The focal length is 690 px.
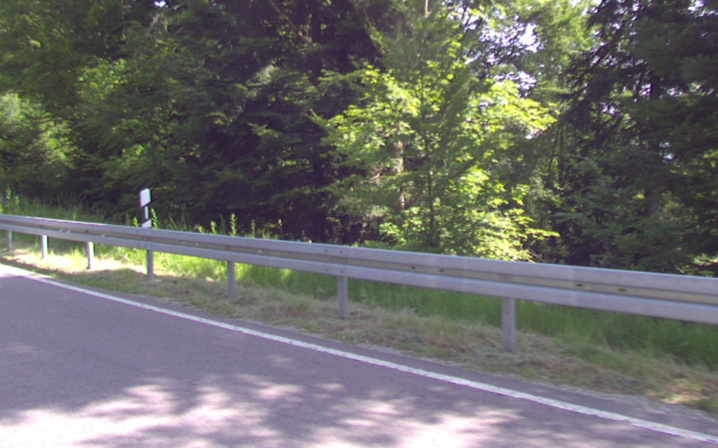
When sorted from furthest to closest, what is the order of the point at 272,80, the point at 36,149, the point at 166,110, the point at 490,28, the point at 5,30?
the point at 36,149, the point at 5,30, the point at 166,110, the point at 490,28, the point at 272,80

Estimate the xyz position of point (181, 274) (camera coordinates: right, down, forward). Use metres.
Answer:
(-3.18, 0.87, 12.41)

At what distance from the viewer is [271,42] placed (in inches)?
591

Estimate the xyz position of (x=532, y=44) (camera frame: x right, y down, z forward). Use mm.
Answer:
(9201, -9264, 36089)

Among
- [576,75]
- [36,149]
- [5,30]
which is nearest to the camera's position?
[576,75]

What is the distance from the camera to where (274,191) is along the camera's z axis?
15857 mm

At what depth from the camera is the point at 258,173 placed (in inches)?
652

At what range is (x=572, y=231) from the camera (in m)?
30.7

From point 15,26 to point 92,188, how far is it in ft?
27.6

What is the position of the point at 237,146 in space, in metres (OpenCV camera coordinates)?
(-3.37, -2.07, 18.92)

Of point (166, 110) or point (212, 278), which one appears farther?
point (166, 110)

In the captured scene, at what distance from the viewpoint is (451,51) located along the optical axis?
10.7m

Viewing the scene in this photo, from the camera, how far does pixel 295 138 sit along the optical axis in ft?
48.8

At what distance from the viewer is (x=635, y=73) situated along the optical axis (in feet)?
88.7

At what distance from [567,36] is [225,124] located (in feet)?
93.5

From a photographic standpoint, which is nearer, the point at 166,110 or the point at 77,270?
the point at 77,270

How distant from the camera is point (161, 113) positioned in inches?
962

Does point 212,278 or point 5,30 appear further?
point 5,30

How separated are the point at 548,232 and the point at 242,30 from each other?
846 cm

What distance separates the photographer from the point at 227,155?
1691 centimetres

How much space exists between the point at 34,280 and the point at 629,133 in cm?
2252

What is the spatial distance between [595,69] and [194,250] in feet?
82.9

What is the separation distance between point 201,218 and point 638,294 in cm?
1665
